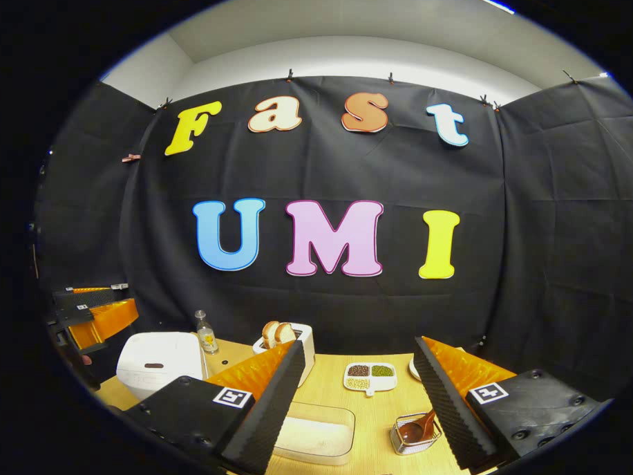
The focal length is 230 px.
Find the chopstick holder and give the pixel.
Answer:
(412, 435)

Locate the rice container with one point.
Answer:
(317, 432)

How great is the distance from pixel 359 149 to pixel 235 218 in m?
0.582

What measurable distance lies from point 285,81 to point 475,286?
4.696 feet

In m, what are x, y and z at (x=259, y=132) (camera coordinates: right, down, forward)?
(-0.270, -0.516, 0.850)

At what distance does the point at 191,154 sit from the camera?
32.09 inches

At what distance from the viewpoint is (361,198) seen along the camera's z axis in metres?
0.798

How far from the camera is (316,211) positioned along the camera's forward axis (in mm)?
820

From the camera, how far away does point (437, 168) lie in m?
0.767

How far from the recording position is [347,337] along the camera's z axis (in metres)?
0.798

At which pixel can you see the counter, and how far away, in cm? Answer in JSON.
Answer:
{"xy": [372, 408], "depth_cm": 38.5}

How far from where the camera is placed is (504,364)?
564 mm

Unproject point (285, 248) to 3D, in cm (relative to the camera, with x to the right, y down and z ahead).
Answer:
(-11.8, 4.7, 83.6)

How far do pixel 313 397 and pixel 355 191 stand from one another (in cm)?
78.8

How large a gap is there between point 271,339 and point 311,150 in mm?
756

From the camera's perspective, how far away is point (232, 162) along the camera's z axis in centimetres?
85.0

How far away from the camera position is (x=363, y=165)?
0.799 metres

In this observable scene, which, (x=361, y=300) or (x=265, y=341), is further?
(x=361, y=300)

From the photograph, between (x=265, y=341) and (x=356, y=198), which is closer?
(x=265, y=341)
